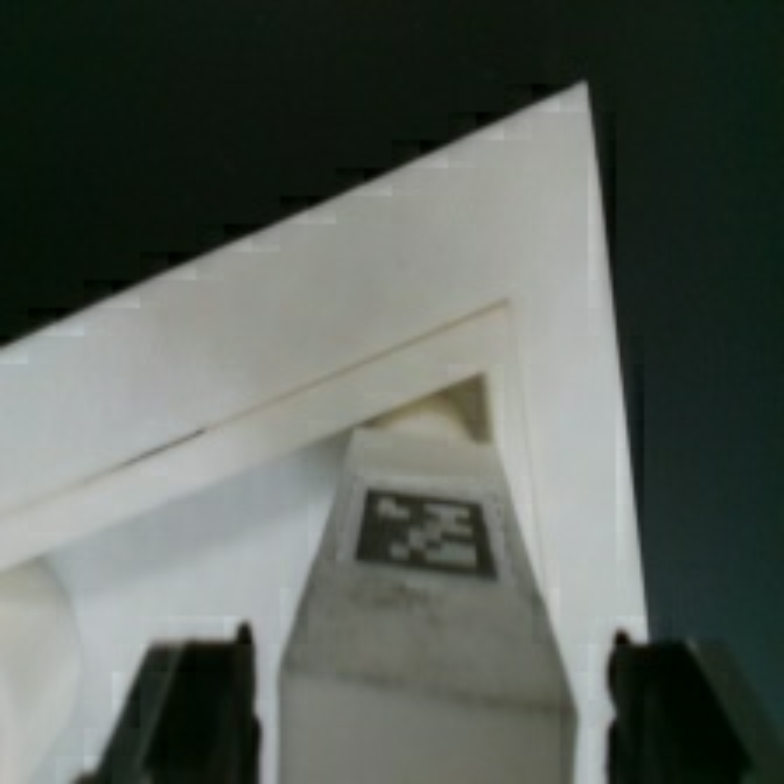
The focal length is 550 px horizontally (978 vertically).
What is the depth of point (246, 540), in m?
0.150
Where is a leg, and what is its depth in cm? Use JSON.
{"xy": [432, 561], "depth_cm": 7.9}
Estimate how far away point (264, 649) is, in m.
0.153
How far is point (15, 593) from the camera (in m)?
0.141
